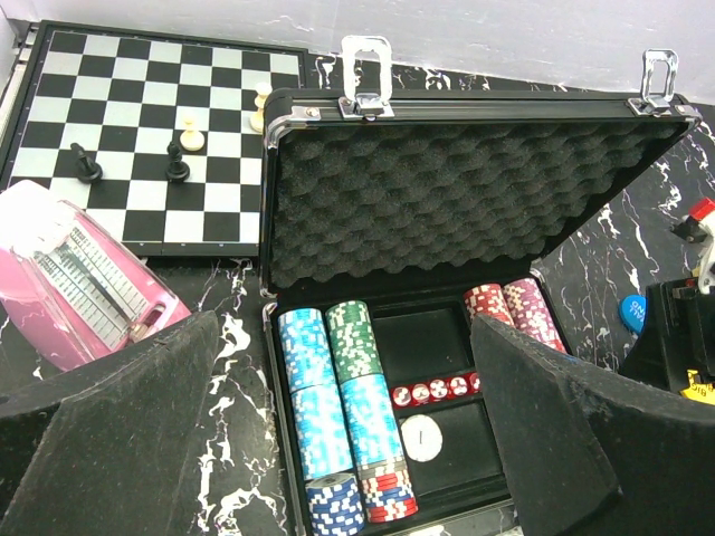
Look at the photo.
Who's farther from the camera here, the spot at (486, 259) or the spot at (590, 146)?
spot at (486, 259)

At what distance from the camera does the spot at (127, 183) appear in centimetres?
43.5

camera to the spot at (584, 75) longer than camera to the spot at (117, 411)?
yes

In this picture, how far from the camera is the spot at (511, 316) in centimetres?
42.9

I want to know how far the spot at (601, 22) is from the camera. Measure in centimetres.
61.1

